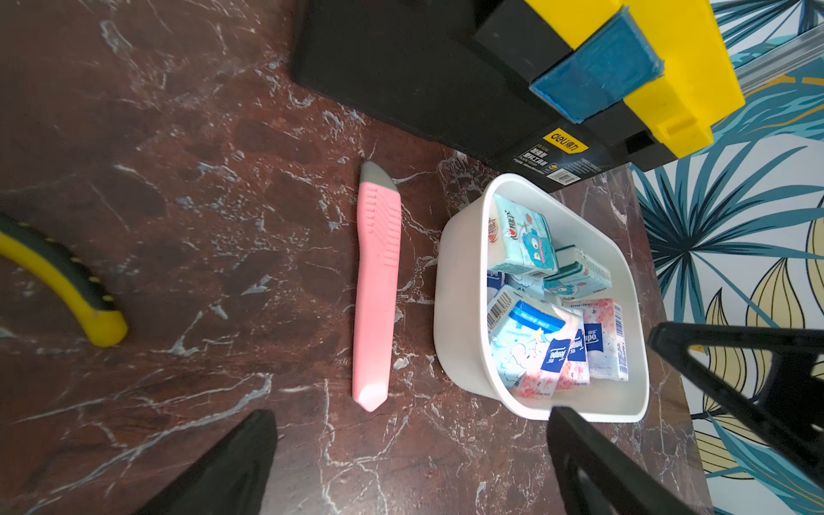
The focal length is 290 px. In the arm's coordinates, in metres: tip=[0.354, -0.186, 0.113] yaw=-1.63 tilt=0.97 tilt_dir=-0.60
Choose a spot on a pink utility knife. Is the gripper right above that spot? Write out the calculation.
Pink utility knife: pixel (379, 197)
Where the gripper would land: (311, 392)
Gap right in the image ≈ 0.030 m
Gap up in the image ≈ 0.121 m
Image right, in the arm's axes = (cos(yaw), sin(yaw)) = (cos(-1.63), sin(-1.63)) = (-0.059, -0.998)
Image up, in the arm's axes = (-sin(yaw), cos(yaw)) = (0.998, -0.059)
Move = gap right × image right + gap up × image up = 0.030 × (-0.059, -0.998) + 0.121 × (0.998, -0.059) = (0.119, -0.037) m
Target = tip + move = (0.354, -0.186) + (0.119, -0.037) = (0.473, -0.223) m
Distance to move = √(0.119² + (-0.037)²) = 0.125 m
Lined up (within 0.02 m)? 0.125 ≥ 0.02, so no
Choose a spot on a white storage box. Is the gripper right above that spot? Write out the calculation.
White storage box: pixel (607, 401)
Where the gripper would land: (311, 392)
Gap right in the image ≈ 0.268 m
Gap up in the image ≈ -0.021 m
Image right, in the arm's axes = (cos(yaw), sin(yaw)) = (cos(-1.63), sin(-1.63)) = (-0.059, -0.998)
Image up, in the arm's axes = (-sin(yaw), cos(yaw)) = (0.998, -0.059)
Move = gap right × image right + gap up × image up = 0.268 × (-0.059, -0.998) + (-0.021) × (0.998, -0.059) = (-0.037, -0.266) m
Target = tip + move = (0.354, -0.186) + (-0.037, -0.266) = (0.317, -0.452) m
Distance to move = √((-0.037)² + (-0.266)²) = 0.269 m
Lined up (within 0.02 m)? 0.269 ≥ 0.02, so no
